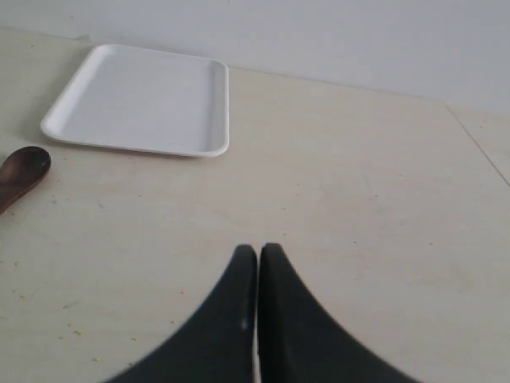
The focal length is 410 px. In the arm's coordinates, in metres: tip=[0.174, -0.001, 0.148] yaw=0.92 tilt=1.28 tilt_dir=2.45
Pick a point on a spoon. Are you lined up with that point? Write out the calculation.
Spoon: at (24, 168)
Where the gripper would land, going straight down: below the picture
Offset right in the picture ≈ -0.188 m
Offset up in the picture ≈ 0.220 m
Picture right, in the arm's axes = (cos(yaw), sin(yaw)) = (cos(0.92), sin(0.92)) = (0.606, 0.796)
Picture up, in the arm's axes = (-sin(yaw), cos(yaw)) = (-0.796, 0.606)
Move = offset right · picture right + offset up · picture up = -0.188 · (0.606, 0.796) + 0.220 · (-0.796, 0.606) = (-0.289, -0.016) m
Goal = tip + move = (0.174, -0.001) + (-0.289, -0.016) = (-0.115, -0.017) m
Distance to move = √((-0.289)² + (-0.016)²) = 0.289 m
Lined up (within 0.02 m)? 0.289 ≥ 0.02, so no
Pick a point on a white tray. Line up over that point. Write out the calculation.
White tray: at (139, 99)
Where the gripper would land, going straight down: below the picture
Offset right in the picture ≈ -0.127 m
Offset up in the picture ≈ 0.392 m
Picture right, in the arm's axes = (cos(yaw), sin(yaw)) = (cos(0.92), sin(0.92)) = (0.606, 0.796)
Picture up, in the arm's axes = (-sin(yaw), cos(yaw)) = (-0.796, 0.606)
Move = offset right · picture right + offset up · picture up = -0.127 · (0.606, 0.796) + 0.392 · (-0.796, 0.606) = (-0.389, 0.136) m
Goal = tip + move = (0.174, -0.001) + (-0.389, 0.136) = (-0.215, 0.135) m
Distance to move = √((-0.389)² + 0.136²) = 0.412 m
Lined up to begin with (within 0.02 m)? 0.412 ≥ 0.02, so no
